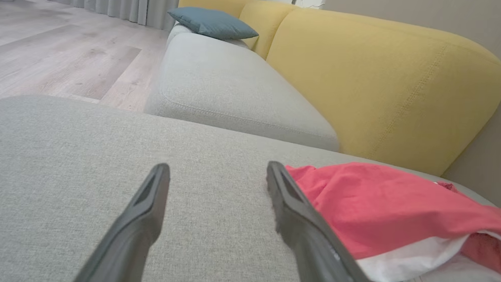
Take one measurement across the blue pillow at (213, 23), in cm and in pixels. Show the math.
True span ≈ 63.2 cm
Edges: (169, 13), (257, 33)
Span in the image = √((257 - 169)² + (33 - 13)²) = 90 px
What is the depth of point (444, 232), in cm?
19.1
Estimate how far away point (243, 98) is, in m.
0.683
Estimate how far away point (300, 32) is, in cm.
120.2
